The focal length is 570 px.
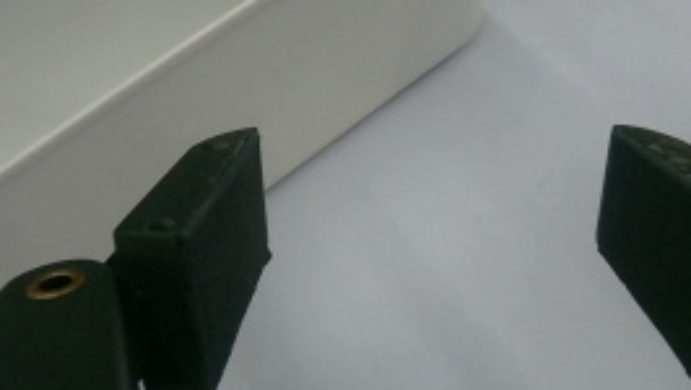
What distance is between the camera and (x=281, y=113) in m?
0.23

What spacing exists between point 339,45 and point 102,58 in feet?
0.39

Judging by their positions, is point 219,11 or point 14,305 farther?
point 219,11

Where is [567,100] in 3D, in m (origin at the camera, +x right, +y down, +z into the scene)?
(0.099, -0.042, 0.242)

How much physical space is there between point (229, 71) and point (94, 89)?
11.0 centimetres

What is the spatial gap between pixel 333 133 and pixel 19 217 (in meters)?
0.12

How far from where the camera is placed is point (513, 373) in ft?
0.64

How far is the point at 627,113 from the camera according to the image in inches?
9.10

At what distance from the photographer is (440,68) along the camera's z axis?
0.27 meters

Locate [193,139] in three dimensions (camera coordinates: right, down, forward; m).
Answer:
(-0.054, -0.020, 0.209)

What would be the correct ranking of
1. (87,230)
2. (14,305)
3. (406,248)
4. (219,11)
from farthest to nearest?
1. (219,11)
2. (406,248)
3. (87,230)
4. (14,305)

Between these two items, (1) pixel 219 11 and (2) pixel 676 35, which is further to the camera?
(1) pixel 219 11

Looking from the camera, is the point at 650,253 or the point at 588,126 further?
the point at 588,126

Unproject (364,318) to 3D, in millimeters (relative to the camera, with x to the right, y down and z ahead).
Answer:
(8, 48, 222)

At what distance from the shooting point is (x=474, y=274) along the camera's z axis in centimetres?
21.7

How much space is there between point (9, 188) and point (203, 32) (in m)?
0.08

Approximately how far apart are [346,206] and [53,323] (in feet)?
0.60

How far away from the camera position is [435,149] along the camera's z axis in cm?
24.9

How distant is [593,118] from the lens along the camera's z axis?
0.23 m

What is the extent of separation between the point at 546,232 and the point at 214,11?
189mm

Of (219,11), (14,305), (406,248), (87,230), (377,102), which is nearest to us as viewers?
(14,305)

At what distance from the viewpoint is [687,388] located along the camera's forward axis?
17.8 centimetres

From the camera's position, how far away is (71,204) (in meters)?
0.20
